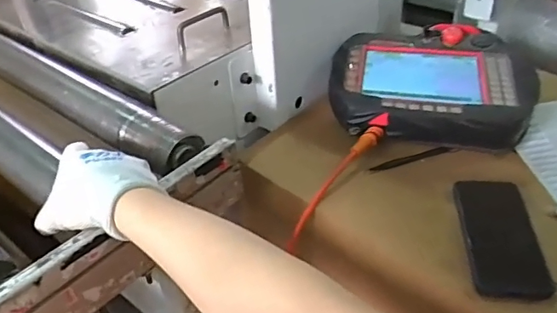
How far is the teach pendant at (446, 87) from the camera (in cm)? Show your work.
Edges: (330, 70), (540, 95)
Actual size: about 30.8 cm
Apparent size = sqrt((540 - 330)^2 + (95 - 70)^2) = 211 px
Focal length: about 510 px
Depth = focal length * actual size / apparent size = 510 * 30.8 / 211 = 74.4 cm
